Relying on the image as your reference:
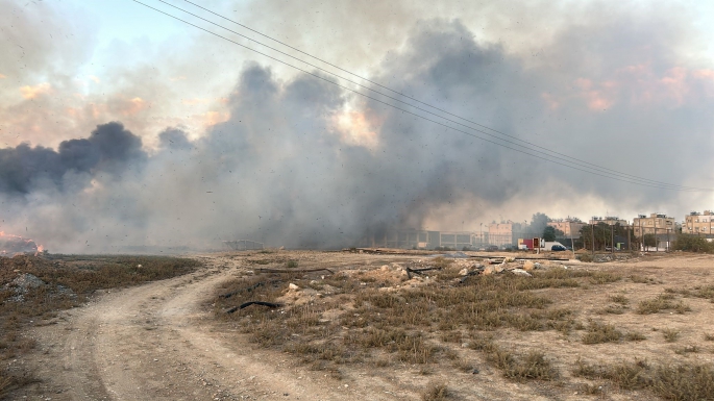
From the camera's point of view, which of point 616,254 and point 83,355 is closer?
point 83,355

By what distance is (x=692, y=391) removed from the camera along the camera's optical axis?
7277mm

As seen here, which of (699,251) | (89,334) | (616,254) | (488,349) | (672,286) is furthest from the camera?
(699,251)

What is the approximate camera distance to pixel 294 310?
16781mm

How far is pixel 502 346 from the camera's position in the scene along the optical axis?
36.4 ft

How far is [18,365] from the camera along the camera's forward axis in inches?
384

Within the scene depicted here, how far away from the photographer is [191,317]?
1669 cm

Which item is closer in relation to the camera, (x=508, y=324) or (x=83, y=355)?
(x=83, y=355)

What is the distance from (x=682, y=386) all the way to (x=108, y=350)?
47.3ft

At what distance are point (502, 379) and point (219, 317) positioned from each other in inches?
479

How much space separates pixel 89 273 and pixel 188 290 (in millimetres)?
8507

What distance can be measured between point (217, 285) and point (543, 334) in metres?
21.2

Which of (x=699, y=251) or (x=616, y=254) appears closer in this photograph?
(x=616, y=254)

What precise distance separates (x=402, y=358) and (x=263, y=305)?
391 inches

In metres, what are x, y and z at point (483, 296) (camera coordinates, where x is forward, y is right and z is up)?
(18.30, 6.11, -4.65)

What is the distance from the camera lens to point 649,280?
22.0 m

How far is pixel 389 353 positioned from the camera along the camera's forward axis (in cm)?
1085

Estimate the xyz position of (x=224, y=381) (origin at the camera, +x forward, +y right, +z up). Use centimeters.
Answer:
(884, -310, -425)

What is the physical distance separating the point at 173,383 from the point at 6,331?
9.03 meters

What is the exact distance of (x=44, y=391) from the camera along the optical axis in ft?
26.7

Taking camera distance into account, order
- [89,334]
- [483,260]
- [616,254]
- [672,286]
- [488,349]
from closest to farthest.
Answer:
[488,349] < [89,334] < [672,286] < [483,260] < [616,254]

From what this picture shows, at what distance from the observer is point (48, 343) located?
11.9 metres

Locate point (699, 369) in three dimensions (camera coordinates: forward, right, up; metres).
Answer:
(8.41, 7.64, -3.76)
